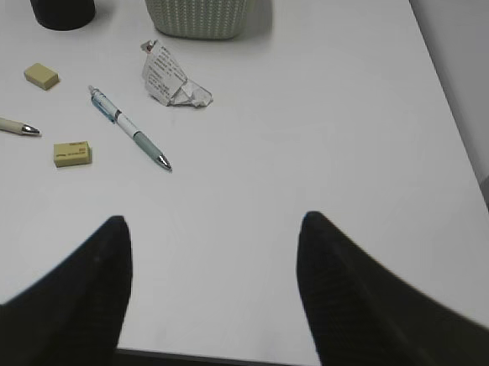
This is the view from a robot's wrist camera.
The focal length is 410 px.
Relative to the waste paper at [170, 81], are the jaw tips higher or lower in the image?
Lower.
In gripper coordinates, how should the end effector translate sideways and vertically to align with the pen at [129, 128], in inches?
Left: 3.4 in; down: 2.9 in.
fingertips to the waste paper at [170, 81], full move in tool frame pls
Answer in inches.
Left: 1.8 in; down: 1.5 in; forward: 13.6 in.
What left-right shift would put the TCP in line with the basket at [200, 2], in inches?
Left: 0.5 in.
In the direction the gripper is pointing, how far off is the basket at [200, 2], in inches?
Around 16.3 in.
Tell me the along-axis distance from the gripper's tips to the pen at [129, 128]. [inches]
Around 12.0 in.
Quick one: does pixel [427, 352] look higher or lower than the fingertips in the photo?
Lower.
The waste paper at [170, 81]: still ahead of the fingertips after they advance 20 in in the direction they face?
Nope.
